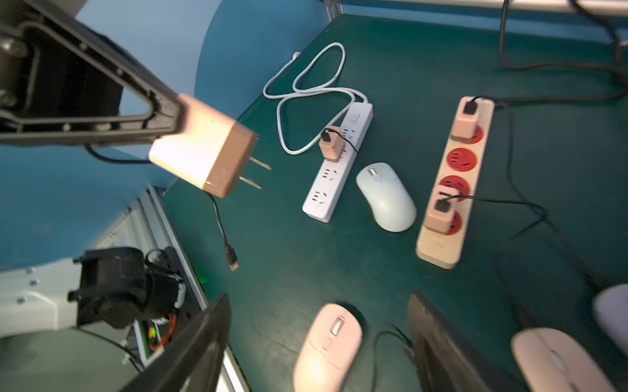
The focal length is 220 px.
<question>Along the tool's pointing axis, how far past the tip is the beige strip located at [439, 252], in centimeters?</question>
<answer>Approximately 15.1 cm.</answer>
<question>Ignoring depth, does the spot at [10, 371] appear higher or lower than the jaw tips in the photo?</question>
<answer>Lower.</answer>
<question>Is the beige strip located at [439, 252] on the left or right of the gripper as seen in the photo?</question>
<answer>Right.</answer>
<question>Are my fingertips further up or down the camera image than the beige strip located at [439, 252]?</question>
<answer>Down.</answer>
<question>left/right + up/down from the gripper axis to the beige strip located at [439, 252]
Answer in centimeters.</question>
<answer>Right: 15.5 cm; down: 10.4 cm.</answer>
